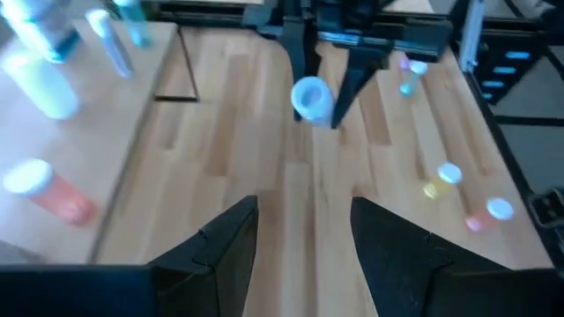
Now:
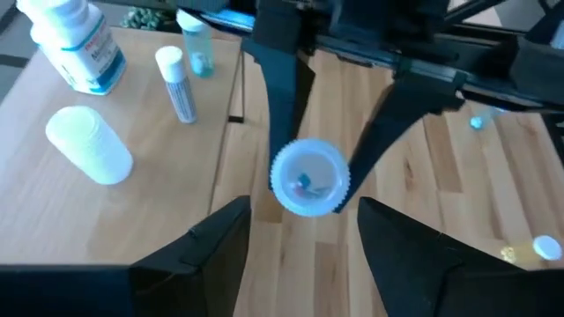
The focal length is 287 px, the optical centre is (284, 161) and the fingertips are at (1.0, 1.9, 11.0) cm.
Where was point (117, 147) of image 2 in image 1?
[64, 86]
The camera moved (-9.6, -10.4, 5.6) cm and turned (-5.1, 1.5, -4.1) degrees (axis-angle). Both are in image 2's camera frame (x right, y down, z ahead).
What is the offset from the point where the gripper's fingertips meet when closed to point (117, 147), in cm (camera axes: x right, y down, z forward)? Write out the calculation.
In image 1: (64, 86)
Lens distortion: small
Without the rotation = (64, 86) rotated by (5.1, -1.5, 4.1) degrees = (52, 39)
Disparity in y = 39 - 147 = -108 px
Pixels from centre = 39 - 161 = -122 px
Depth = (focal length * move down - pixels from centre * move ahead) / disparity = (287 * (-10.4) - (-122) * 5.6) / (-108) = (-2984.8 - (-683.2)) / (-108) = -2301.6 / (-108) = 21.3 cm
Right of the camera = (x - centre x) * depth / focal length = (117 - 284) * 21.3 / 287 = -12.4 cm
Down from the camera = (y - centre y) * depth / focal length = (147 - 161) * 21.3 / 287 = -1.0 cm
Offset = (right, down, depth) - fingertips = (-12.4, -1.0, 21.3) - (1.0, 1.9, 11.0) = (-13.4, -2.9, 10.3) cm
Between the fingers? no
